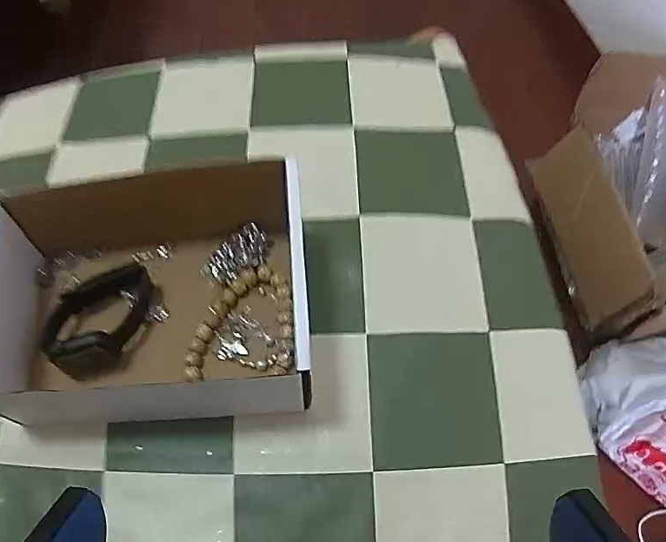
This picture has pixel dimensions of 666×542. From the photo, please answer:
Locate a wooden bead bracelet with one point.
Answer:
(235, 328)

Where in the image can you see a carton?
(635, 219)

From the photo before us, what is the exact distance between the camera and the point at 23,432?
271 mm

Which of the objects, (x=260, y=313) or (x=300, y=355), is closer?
(x=300, y=355)

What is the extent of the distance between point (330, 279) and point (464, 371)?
96mm

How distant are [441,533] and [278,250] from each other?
19.1 cm

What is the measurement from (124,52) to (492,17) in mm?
862

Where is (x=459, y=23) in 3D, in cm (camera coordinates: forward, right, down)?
(115.3, 29.5, -59.1)

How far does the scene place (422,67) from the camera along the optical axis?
0.418 m

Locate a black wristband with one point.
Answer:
(96, 319)

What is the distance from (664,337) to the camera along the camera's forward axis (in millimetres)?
653

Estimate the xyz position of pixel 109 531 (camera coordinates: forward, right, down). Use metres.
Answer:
(0.248, -0.123, 0.139)

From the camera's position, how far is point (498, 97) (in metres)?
1.034

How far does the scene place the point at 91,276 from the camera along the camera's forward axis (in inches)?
12.58

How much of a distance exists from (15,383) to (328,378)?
0.604ft

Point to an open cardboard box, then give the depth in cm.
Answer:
(148,398), 23.7 cm

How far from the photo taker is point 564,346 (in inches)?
12.18

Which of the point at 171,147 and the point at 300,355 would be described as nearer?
the point at 300,355

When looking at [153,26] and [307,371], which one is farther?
[153,26]

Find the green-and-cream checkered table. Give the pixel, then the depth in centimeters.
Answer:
(313, 532), 25.4 centimeters

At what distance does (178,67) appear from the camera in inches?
16.20

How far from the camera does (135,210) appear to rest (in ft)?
0.977
